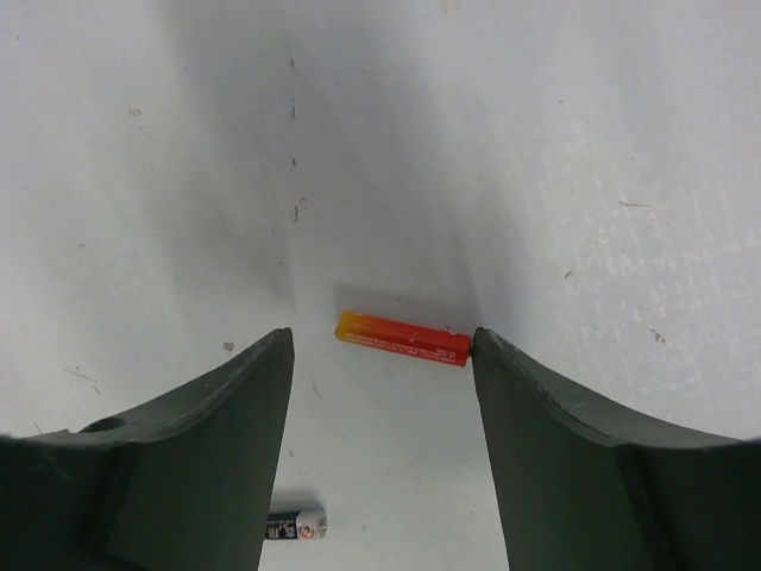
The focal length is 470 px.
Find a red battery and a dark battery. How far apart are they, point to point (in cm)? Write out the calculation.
Red battery: at (402, 338), depth ≈ 15.0 cm
Dark battery: at (295, 525), depth ≈ 17.4 cm
Difference across the image ≈ 8.3 cm
Depth difference = 17.4 - 15.0 = 2.4 cm
Distance = √(difference across the image² + depth difference²) = √(8.3² + 2.4²) = 8.6 cm
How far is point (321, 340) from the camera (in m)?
0.162
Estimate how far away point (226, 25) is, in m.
0.143
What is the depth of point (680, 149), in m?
0.126
